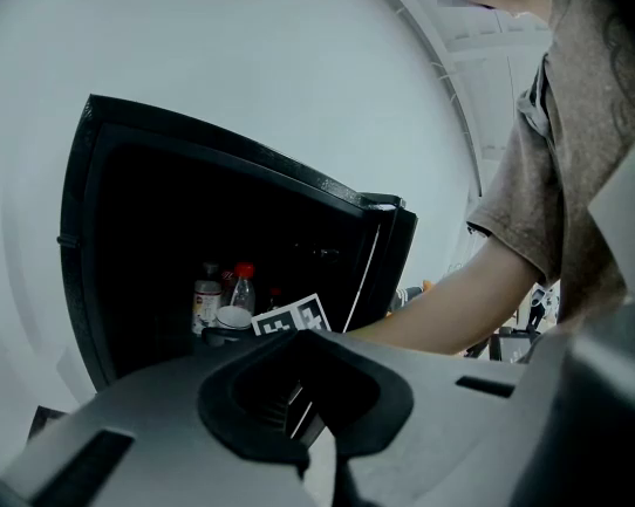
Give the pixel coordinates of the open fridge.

159,241

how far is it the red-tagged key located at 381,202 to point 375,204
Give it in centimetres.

The camera can't see the red-tagged key from here.

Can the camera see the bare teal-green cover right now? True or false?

False.

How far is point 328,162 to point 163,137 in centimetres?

Somewhere around 63 centimeters.

